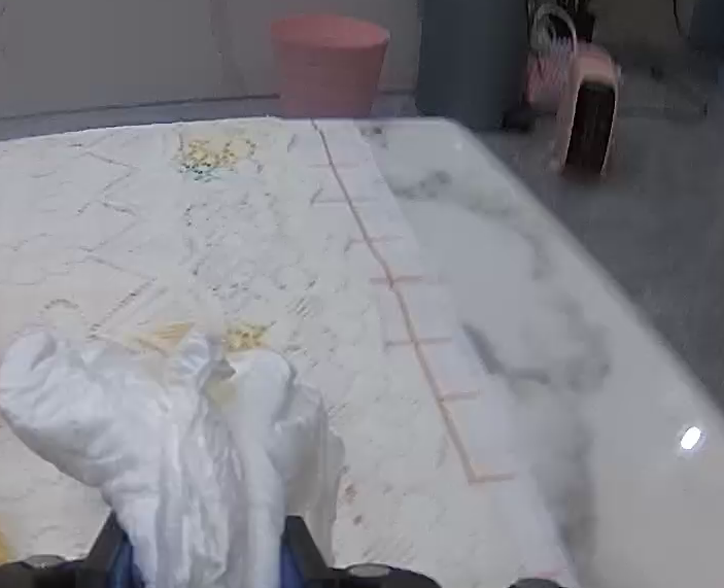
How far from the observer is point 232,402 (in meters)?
0.131

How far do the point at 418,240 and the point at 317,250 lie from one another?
0.061m

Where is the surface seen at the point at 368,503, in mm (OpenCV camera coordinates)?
(4, 76, 277)

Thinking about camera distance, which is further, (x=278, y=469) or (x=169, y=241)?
(x=169, y=241)

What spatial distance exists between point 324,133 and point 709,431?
1.099 feet

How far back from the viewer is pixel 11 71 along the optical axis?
1.462m

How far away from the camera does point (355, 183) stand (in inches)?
19.23

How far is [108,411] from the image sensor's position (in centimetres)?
12.9

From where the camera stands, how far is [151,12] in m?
1.492

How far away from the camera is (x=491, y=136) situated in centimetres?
162.0

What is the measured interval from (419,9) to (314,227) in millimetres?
1362

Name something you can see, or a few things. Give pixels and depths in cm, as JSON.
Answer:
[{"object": "crumpled white cloth", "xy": [181, 440], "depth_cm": 12.0}, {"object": "counter", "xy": [583, 316], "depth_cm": 39.7}, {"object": "pale patterned cover", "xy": [119, 234], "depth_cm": 41.3}]

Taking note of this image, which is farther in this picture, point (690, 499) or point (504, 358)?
point (504, 358)

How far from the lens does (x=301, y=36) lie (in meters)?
1.330

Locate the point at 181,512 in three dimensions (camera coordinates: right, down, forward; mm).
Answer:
(-27, 33, 111)

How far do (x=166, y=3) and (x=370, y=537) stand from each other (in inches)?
57.57

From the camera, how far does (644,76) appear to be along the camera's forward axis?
6.968 feet
